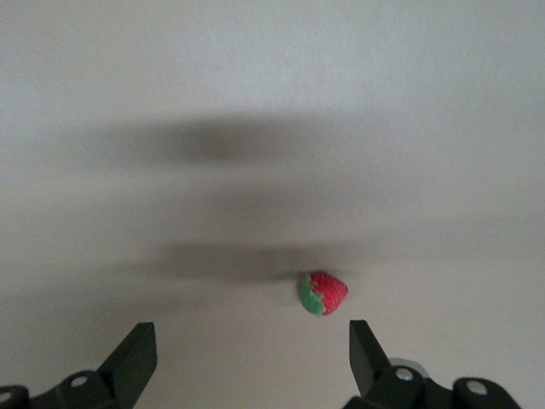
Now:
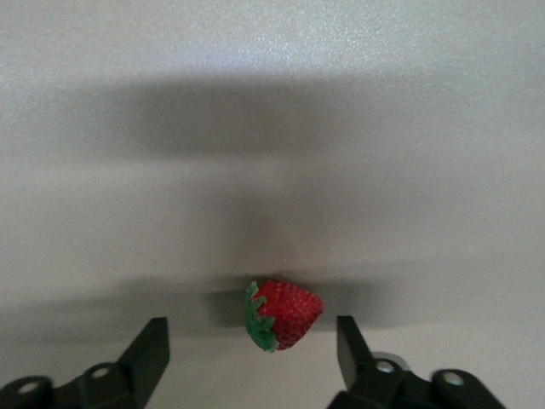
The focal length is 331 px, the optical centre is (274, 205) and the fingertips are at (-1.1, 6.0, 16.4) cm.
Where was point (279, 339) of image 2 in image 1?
[326, 307]
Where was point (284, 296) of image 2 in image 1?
[327, 283]
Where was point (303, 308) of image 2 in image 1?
[338, 289]
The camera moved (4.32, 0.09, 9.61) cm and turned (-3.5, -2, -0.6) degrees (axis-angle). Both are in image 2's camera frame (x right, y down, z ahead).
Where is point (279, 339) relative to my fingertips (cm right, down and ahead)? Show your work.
Same point in image 1: (326, 307)
Lens distortion: small
Corrected for the turn = (326, 307) rotated by (3.5, 2, 0.6) degrees = (336, 286)
Parallax in x = 336 - 279 = 57 px
Pixels from centre = 336 - 274 = 62 px
Depth = (focal length × move right - pixels from centre × move ahead) / parallax = (331 × 4.32 - 62 × 9.61) / 57 = (1429.92 - 595.82) / 57 = 834.1 / 57 = 14.6 cm
Right of the camera = (x - centre x) × depth / focal length = (279 - 274) × 14.6 / 331 = 0.2 cm
Down from the camera = (y - centre y) × depth / focal length = (339 - 205) × 14.6 / 331 = 5.9 cm
Offset = (right, down, depth) - fingertips = (0.2, 5.9, 14.6) - (-1.1, 6.0, 16.4) = (1.3, -0.1, -1.8) cm
If I closed now, would that point be between the fingertips? yes
